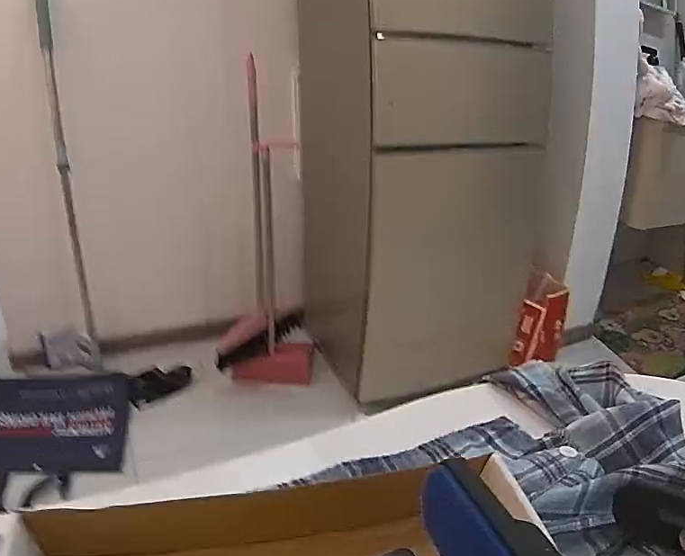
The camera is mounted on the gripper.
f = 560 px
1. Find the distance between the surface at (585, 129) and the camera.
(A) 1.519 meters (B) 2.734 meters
A
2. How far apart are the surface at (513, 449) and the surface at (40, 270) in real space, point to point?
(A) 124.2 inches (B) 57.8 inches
B
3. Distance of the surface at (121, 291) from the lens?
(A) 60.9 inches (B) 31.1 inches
A
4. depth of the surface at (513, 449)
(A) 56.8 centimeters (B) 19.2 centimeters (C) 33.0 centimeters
C
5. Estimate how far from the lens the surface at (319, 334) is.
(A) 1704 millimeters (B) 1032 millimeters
A
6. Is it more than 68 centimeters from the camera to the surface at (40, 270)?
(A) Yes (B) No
A
